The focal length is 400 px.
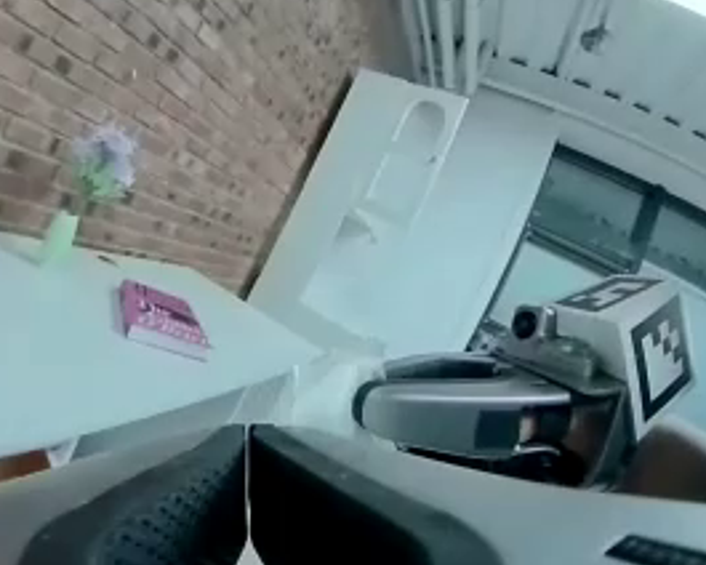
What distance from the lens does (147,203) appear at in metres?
1.148

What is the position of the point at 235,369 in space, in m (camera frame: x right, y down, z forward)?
(-0.244, 0.191, 0.831)

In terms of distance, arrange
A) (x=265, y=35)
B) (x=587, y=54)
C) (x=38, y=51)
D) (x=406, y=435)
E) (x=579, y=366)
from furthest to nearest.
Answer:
1. (x=587, y=54)
2. (x=265, y=35)
3. (x=38, y=51)
4. (x=579, y=366)
5. (x=406, y=435)

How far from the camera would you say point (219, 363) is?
80.4cm

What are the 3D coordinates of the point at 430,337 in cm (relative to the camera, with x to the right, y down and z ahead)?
(58.1, 40.9, 309.1)

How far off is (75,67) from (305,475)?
1.024 meters

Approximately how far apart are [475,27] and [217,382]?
2558 millimetres

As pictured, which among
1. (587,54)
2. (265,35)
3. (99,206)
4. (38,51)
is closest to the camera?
(38,51)

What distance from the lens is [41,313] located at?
0.543m

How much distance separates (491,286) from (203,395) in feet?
9.067

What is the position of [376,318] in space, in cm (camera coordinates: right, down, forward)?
(18.3, 27.1, 309.4)

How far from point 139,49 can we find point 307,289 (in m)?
1.359

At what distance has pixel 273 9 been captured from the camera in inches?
48.72

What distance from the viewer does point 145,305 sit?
2.497ft

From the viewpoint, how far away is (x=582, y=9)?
6.946 ft

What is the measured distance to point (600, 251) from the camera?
11.267 feet

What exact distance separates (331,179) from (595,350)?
72.61 inches

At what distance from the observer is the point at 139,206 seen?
1.126 metres

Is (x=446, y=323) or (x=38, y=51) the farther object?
(x=446, y=323)

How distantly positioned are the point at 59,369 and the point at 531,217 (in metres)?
3.723

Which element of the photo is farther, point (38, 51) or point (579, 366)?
point (38, 51)

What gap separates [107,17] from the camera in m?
0.703

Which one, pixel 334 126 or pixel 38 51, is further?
pixel 334 126
